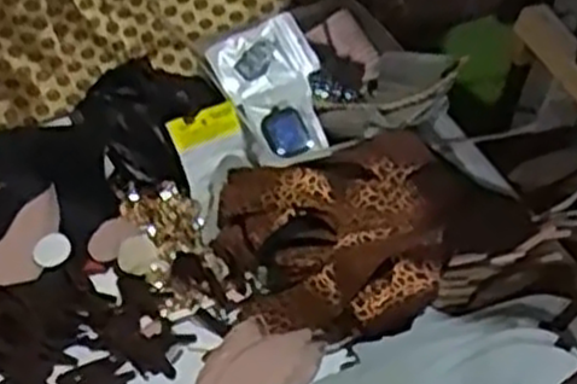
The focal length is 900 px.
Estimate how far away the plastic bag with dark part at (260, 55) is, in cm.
90.7
